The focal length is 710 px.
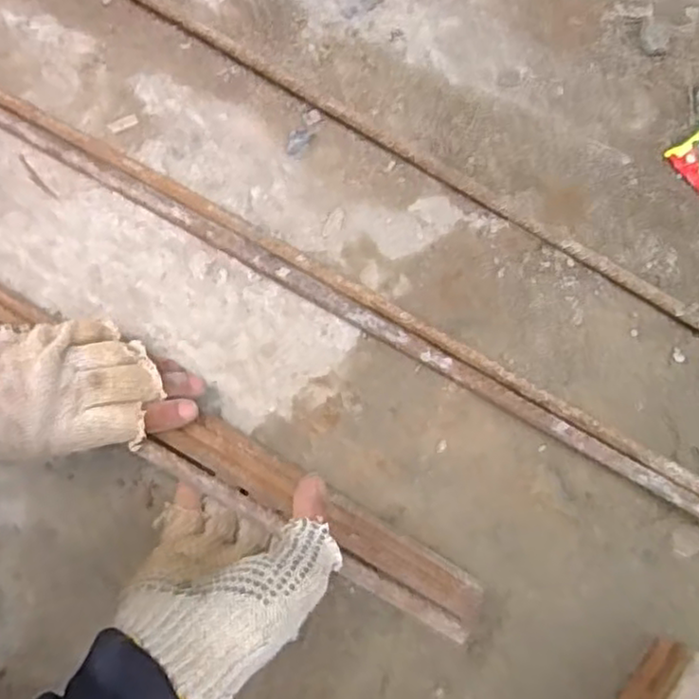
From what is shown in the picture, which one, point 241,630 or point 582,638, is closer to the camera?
point 241,630

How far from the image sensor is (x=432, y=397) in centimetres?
50.6

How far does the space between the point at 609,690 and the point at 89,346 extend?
40.9 centimetres

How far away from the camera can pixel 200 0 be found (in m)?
0.594

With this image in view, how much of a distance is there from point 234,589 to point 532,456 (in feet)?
0.799

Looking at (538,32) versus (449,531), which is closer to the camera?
(449,531)

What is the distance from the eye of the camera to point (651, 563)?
1.621ft

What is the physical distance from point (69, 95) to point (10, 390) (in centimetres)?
27.8

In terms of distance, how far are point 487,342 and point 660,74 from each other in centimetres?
28.6

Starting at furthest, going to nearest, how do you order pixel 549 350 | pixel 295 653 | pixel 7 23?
pixel 7 23
pixel 549 350
pixel 295 653

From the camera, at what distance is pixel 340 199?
54.3cm

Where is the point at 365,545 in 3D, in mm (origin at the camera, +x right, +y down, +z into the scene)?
(9, 121, 441)

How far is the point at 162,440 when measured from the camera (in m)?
0.458

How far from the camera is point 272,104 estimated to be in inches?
22.44

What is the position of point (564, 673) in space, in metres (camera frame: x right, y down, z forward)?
(0.142, 0.215, 0.474)

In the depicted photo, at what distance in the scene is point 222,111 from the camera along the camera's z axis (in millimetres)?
565

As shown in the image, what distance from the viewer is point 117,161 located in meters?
0.535

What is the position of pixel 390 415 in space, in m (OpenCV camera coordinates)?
(0.029, 0.047, 0.504)

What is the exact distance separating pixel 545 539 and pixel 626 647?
88mm

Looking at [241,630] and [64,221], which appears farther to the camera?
[64,221]

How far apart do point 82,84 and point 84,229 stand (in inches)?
5.21

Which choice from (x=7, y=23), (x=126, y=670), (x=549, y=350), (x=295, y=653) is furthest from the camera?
(x=7, y=23)

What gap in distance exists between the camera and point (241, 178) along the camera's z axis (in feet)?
1.805
